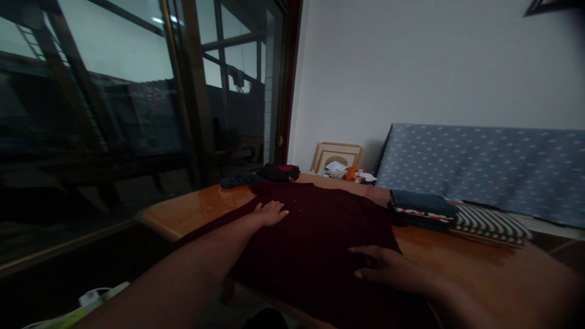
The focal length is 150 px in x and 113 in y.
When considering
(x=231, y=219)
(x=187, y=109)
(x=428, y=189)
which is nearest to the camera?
(x=231, y=219)

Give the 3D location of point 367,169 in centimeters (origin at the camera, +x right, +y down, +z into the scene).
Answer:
(74.0, 1.2, 146.4)

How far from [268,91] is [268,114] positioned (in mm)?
278

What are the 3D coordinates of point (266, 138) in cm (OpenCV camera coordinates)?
(-30.5, -45.1, 164.7)

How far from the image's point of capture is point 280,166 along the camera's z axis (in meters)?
0.860

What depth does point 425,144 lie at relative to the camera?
1.133 m

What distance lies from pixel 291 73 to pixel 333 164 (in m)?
1.186

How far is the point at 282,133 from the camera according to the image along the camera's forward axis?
1.517 meters

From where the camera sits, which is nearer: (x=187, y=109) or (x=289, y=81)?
(x=187, y=109)

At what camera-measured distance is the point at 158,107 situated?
172.4 cm

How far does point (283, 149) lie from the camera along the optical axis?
1.564 m

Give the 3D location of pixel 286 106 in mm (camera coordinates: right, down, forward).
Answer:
(-69, -799, 1409)

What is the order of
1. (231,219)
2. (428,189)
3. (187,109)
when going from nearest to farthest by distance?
(231,219) < (187,109) < (428,189)

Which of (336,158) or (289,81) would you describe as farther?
(336,158)

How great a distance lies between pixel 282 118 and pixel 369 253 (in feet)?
4.850

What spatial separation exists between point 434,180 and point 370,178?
1.574ft

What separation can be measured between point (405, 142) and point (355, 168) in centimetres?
49.2

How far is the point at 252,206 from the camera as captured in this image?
0.556 metres

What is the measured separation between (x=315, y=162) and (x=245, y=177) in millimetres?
1101

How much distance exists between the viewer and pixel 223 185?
73.1cm

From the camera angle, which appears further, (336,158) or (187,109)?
(336,158)

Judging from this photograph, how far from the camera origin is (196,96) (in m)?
0.701

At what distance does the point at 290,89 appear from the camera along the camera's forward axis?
52.64 inches
